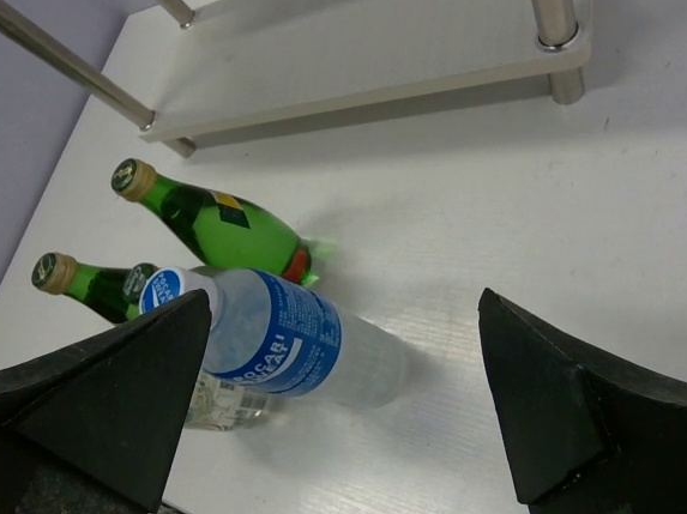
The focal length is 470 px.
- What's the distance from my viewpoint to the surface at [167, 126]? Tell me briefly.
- Estimated at 543 millimeters.
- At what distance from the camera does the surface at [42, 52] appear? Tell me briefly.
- Close to 463 millimeters.
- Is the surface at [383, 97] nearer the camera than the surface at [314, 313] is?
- no
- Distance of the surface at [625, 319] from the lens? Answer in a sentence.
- The surface at [625, 319] sits about 298 millimeters away.
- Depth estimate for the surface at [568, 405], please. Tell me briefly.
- About 84 millimeters.
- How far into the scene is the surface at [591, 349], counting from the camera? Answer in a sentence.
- It's roughly 95 millimeters from the lens.
